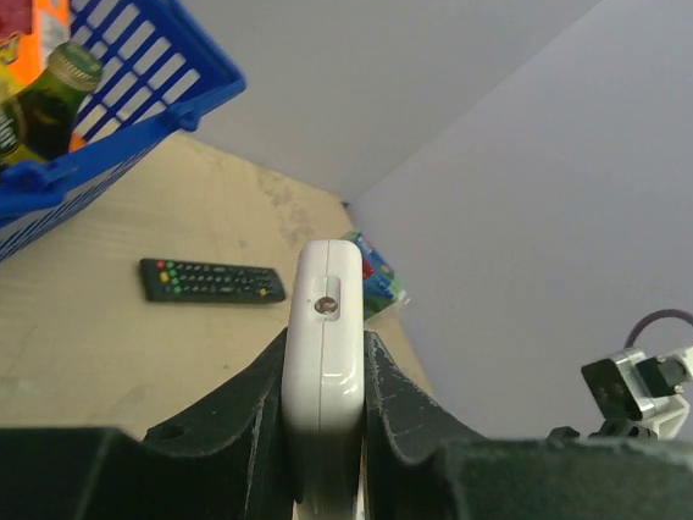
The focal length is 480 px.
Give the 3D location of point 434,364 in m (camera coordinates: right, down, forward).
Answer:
(0.162, 0.191, 0.865)

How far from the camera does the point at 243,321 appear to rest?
1.814 feet

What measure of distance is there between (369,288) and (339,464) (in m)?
0.64

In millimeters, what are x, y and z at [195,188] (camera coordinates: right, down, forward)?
(-197, -93, 627)

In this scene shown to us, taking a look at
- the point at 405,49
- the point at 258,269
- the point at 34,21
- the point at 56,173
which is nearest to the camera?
the point at 56,173

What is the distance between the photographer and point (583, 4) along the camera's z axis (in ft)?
2.57

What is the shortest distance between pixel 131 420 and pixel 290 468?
33.7 cm

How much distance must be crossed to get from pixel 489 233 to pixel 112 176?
635 mm

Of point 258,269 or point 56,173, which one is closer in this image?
point 56,173

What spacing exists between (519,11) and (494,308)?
482 millimetres

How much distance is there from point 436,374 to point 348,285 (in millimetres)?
793

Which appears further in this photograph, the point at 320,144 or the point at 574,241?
the point at 320,144

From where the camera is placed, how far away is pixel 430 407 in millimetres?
88

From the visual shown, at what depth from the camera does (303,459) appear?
9.7 centimetres

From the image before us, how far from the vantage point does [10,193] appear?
0.18m

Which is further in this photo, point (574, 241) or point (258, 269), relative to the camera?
point (574, 241)

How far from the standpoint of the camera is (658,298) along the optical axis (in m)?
0.68

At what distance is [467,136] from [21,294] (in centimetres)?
75.8

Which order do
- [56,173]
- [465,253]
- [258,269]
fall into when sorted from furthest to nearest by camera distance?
[465,253]
[258,269]
[56,173]

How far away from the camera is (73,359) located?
1.240 ft

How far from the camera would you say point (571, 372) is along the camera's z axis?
735mm

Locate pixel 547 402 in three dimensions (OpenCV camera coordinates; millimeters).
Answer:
(322, 228, 749)

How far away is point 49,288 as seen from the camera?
396 millimetres
